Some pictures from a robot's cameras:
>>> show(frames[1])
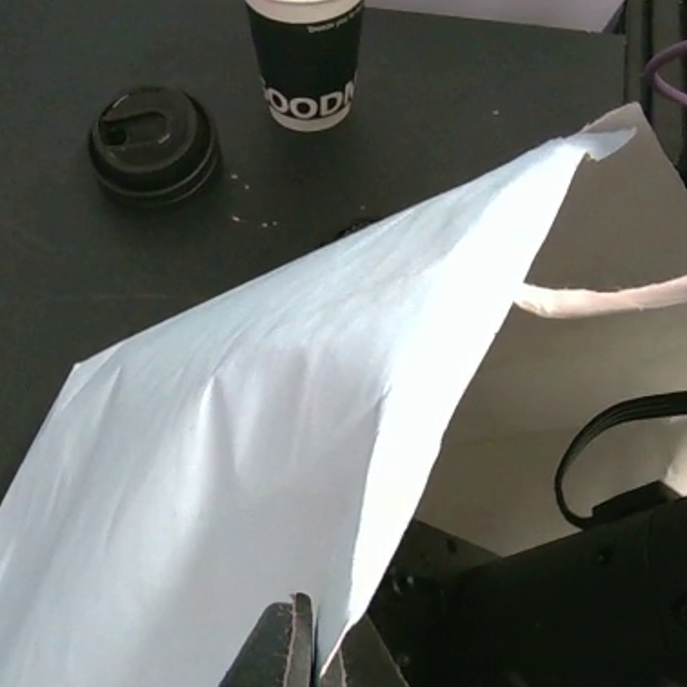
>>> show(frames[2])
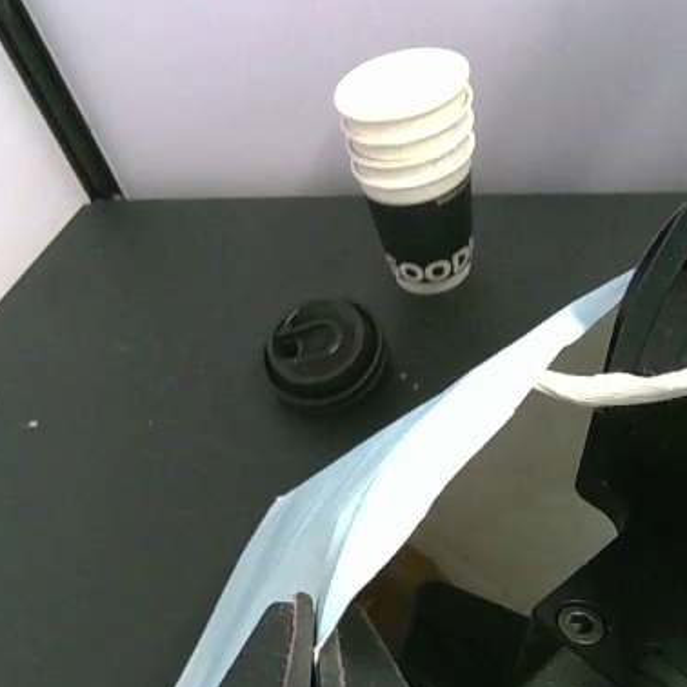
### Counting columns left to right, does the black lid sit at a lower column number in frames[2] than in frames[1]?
No.

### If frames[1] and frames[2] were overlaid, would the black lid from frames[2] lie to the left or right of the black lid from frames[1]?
Right.

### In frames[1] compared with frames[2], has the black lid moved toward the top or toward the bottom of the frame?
Toward the top.

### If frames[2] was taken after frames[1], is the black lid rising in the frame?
No.

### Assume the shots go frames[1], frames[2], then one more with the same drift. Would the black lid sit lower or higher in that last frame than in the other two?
Lower.

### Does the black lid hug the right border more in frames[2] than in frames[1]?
Yes.

